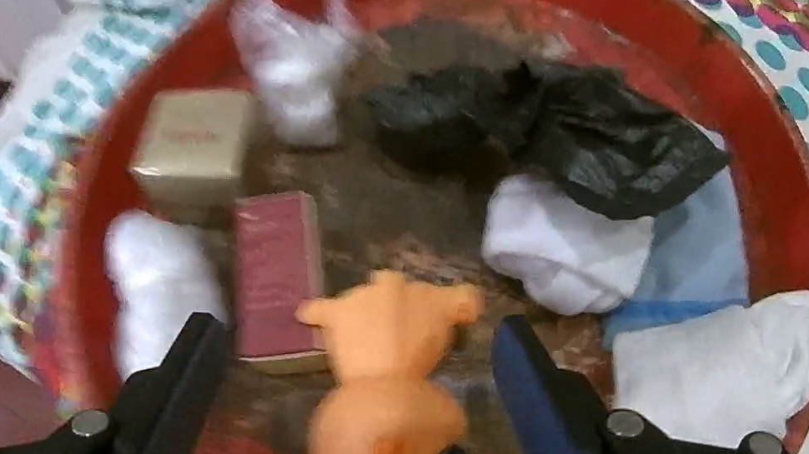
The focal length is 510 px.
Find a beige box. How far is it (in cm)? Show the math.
Pixel: (193, 145)
Edge pixels: (180, 208), (204, 89)
Apparent span = sqrt((204 - 180)^2 + (208 - 89)^2) = 121 px
Physical span: about 5.0 cm
Distance from the camera = focal length * physical span / apparent span = 510 * 5.0 / 121 = 21.1 cm
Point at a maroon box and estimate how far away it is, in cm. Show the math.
Pixel: (278, 275)
Edge pixels: (233, 278), (322, 275)
Apparent span = sqrt((322 - 233)^2 + (278 - 275)^2) = 89 px
Physical span: about 3.2 cm
Distance from the camera = focal length * physical span / apparent span = 510 * 3.2 / 89 = 18.3 cm
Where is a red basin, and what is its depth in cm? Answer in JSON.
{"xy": [792, 142], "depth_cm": 16.5}
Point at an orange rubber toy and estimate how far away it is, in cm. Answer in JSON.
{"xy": [386, 399], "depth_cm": 13.5}
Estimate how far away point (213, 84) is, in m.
0.266
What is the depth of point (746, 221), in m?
0.189
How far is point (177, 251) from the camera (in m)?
0.177
